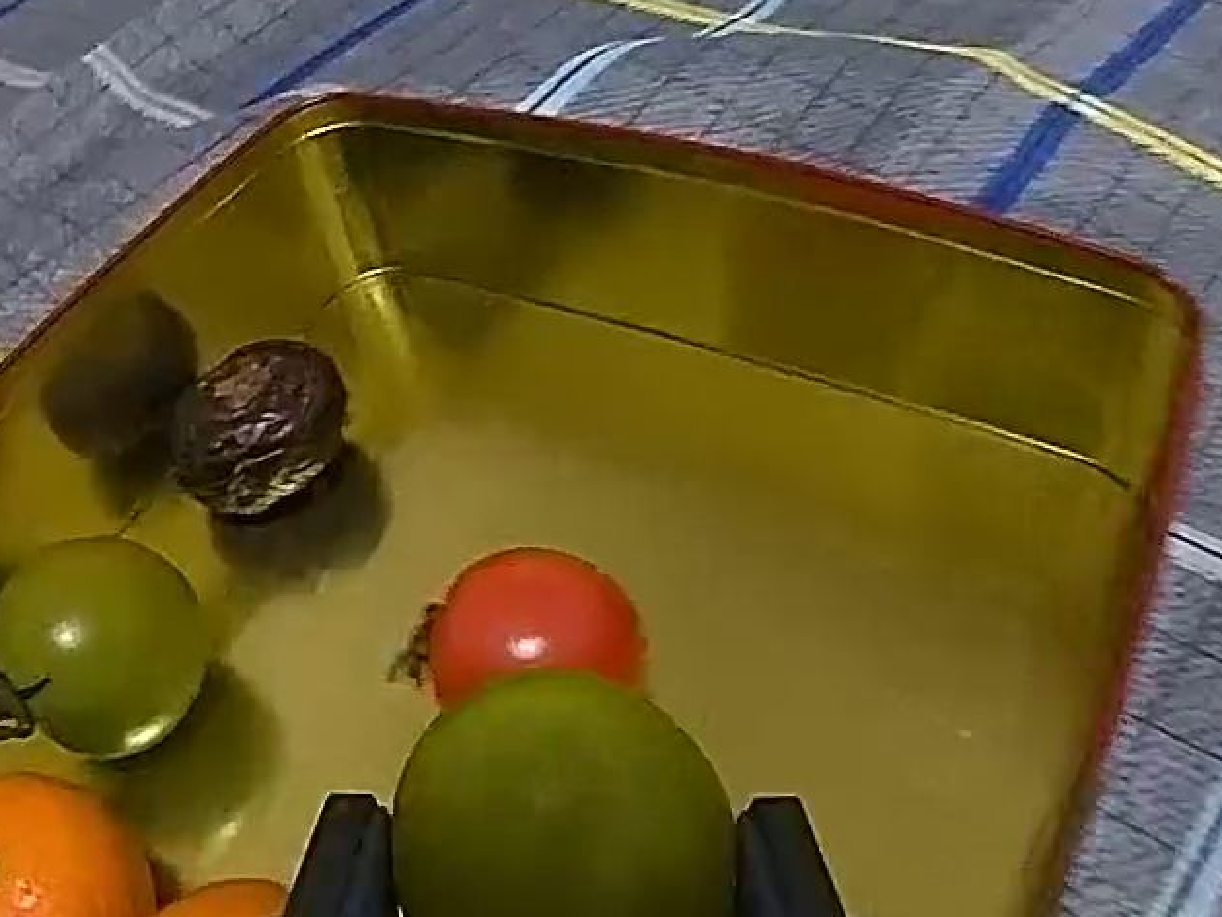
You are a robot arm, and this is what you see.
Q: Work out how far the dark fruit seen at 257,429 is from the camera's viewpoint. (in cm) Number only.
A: 20.8
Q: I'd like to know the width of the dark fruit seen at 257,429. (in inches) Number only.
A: 1.4
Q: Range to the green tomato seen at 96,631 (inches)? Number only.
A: 6.8
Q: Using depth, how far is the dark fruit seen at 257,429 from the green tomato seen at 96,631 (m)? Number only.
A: 0.051
